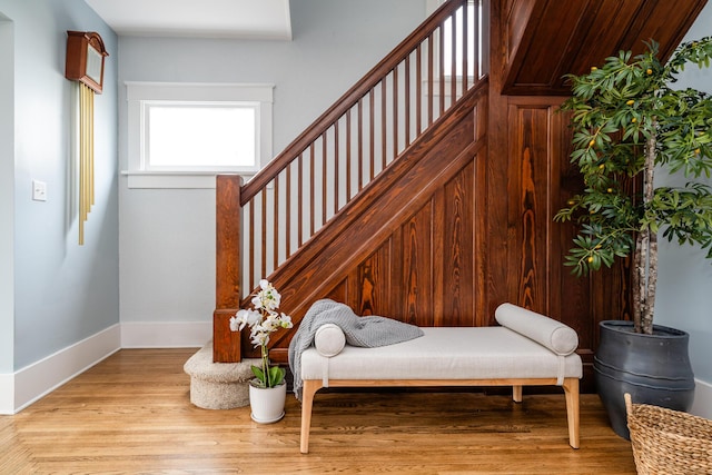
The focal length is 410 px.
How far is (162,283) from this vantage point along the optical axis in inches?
138

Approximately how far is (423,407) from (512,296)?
33.9 inches

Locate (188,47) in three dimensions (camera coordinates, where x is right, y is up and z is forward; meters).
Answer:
(-1.41, 1.60, 3.45)

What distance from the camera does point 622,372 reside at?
194 cm

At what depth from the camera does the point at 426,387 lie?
2.57 meters

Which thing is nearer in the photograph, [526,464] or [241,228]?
[526,464]

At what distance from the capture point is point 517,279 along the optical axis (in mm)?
2537

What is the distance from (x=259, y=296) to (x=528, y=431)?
60.2 inches

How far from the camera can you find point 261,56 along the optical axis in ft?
11.4

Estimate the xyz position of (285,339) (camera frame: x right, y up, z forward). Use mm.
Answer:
(-428, -621, 2490)

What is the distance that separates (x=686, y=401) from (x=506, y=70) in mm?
1935

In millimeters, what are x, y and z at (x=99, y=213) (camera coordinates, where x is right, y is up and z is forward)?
(-1995, 190, 3193)

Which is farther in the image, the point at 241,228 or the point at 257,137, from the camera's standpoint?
the point at 257,137

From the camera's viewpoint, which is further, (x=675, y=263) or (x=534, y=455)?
(x=675, y=263)

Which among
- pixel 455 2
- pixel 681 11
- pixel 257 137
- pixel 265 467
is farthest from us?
pixel 257 137

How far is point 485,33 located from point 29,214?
9.67ft

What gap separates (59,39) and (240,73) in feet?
4.11

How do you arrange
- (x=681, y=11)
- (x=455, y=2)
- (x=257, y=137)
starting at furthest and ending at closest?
(x=257, y=137), (x=455, y=2), (x=681, y=11)

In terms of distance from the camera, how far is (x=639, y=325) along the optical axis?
2031 mm

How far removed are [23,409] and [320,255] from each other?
185cm

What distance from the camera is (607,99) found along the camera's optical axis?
189 cm

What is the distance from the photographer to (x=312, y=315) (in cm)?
215

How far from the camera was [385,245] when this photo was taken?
8.27ft
